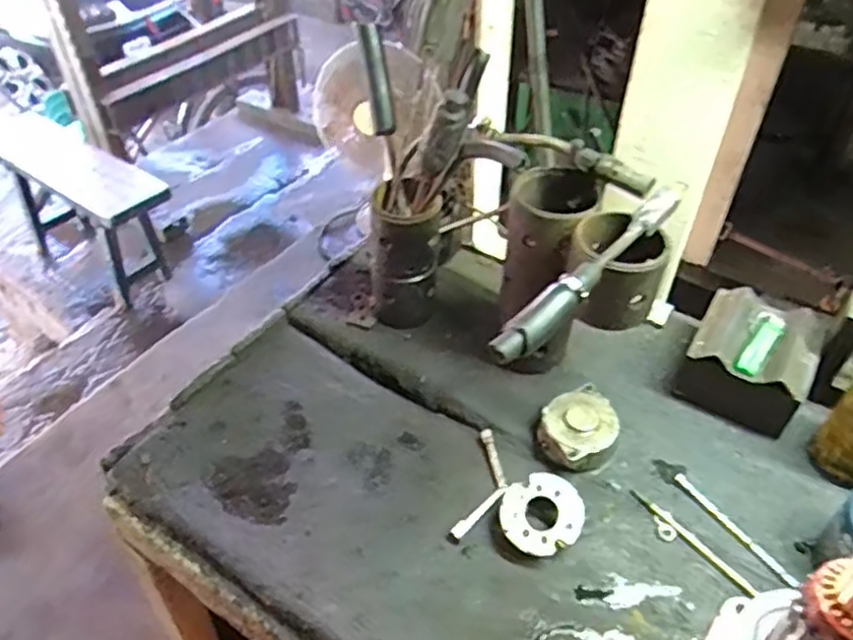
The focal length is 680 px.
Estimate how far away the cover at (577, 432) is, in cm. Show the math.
Opposite edges: (588, 383), (587, 471)
True size ≈ 9.4 cm
Apparent size = sqrt((588 - 587)^2 + (471 - 383)^2) = 88 px
Distance = focal length * true size / apparent size = 680 * 9.4 / 88 = 72.6 cm
